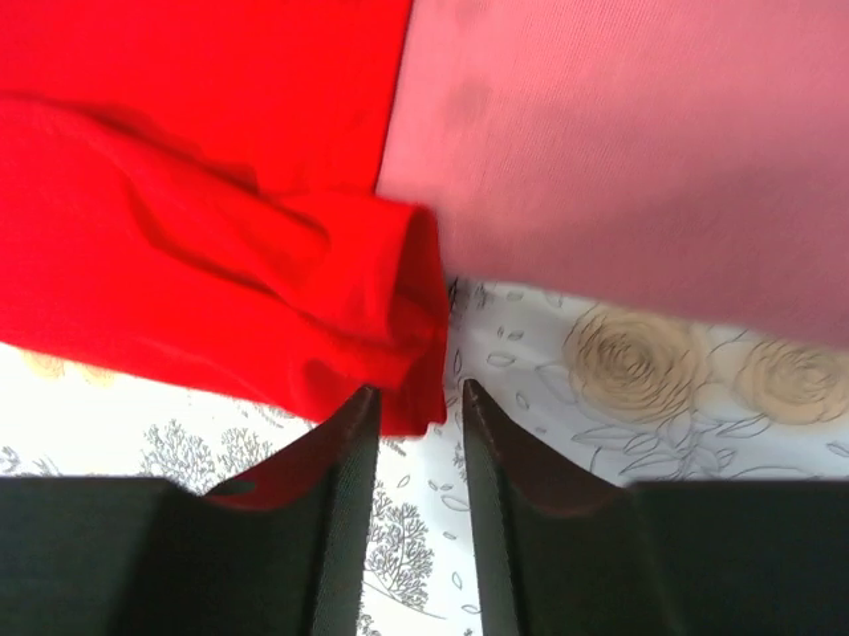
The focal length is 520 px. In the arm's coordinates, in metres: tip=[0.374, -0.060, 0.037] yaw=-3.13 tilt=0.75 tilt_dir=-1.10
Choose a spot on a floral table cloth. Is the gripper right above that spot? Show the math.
Floral table cloth: pixel (641, 396)
Where the gripper would land: (427, 385)
Gap right in the image ≈ 0.059 m
Gap up in the image ≈ -0.004 m
Image right, in the arm's axes = (cos(yaw), sin(yaw)) = (cos(-3.13), sin(-3.13)) = (-1.000, -0.012)
Image up, in the arm's axes = (-sin(yaw), cos(yaw)) = (0.012, -1.000)
Move = gap right × image right + gap up × image up = 0.059 × (-1.000, -0.012) + (-0.004) × (0.012, -1.000) = (-0.059, 0.003) m
Goal = tip + move = (0.374, -0.060) + (-0.059, 0.003) = (0.315, -0.057) m
Distance to move = √((-0.059)² + 0.003²) = 0.059 m
Lined up (within 0.02 m)? 0.059 ≥ 0.02, so no
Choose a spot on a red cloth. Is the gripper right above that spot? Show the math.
Red cloth: pixel (130, 251)
Where the gripper would land: (427, 385)
Gap right in the image ≈ -0.123 m
Gap up in the image ≈ 0.035 m
Image right, in the arm's axes = (cos(yaw), sin(yaw)) = (cos(-3.13), sin(-3.13)) = (-1.000, -0.012)
Image up, in the arm's axes = (-sin(yaw), cos(yaw)) = (0.012, -1.000)
Move = gap right × image right + gap up × image up = -0.123 × (-1.000, -0.012) + 0.035 × (0.012, -1.000) = (0.123, -0.034) m
Goal = tip + move = (0.374, -0.060) + (0.123, -0.034) = (0.497, -0.094) m
Distance to move = √(0.123² + (-0.034)²) = 0.128 m
Lined up (within 0.02 m)? 0.128 ≥ 0.02, so no
